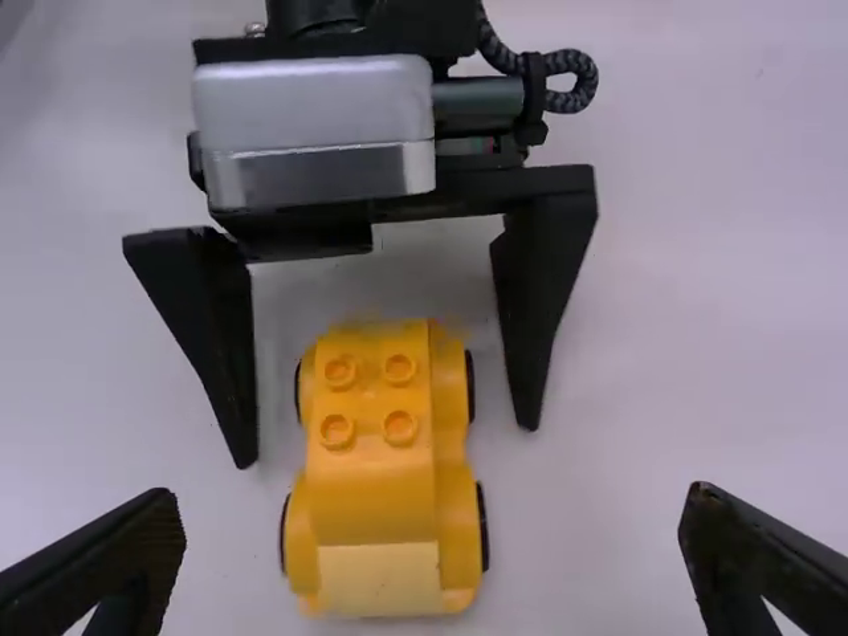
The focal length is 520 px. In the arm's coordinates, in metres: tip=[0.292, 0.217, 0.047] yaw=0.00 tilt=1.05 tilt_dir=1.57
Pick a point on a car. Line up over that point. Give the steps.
Car: pixel (379, 490)
Going straight down, the gripper lands at: (431, 562)
Gap right in the image: about -0.012 m
Gap up in the image: about 0.014 m
Image right, in the arm's axes = (cos(yaw), sin(yaw)) = (cos(0.00), sin(0.00)) = (1.000, 0.000)
Image up, in the arm's axes = (-sin(yaw), cos(yaw)) = (0.000, 1.000)
Move = gap right * image right + gap up * image up = -0.012 * (1.000, 0.000) + 0.014 * (0.000, 1.000) = (-0.012, 0.014) m
Goal = tip + move = (0.292, 0.217) + (-0.012, 0.014) = (0.280, 0.231) m
Distance to move = sqrt((-0.012)^2 + 0.014^2) = 0.018 m
Lined up before the move (within 0.02 m)? 0.018 < 0.02, so yes
